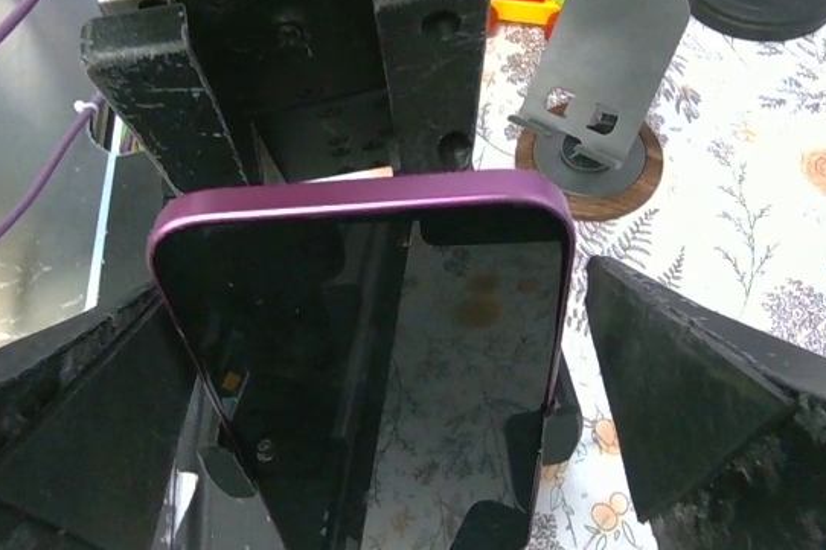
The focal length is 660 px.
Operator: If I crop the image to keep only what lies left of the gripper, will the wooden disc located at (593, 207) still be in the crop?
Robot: No
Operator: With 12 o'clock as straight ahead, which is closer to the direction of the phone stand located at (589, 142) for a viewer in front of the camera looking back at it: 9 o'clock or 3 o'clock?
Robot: 9 o'clock
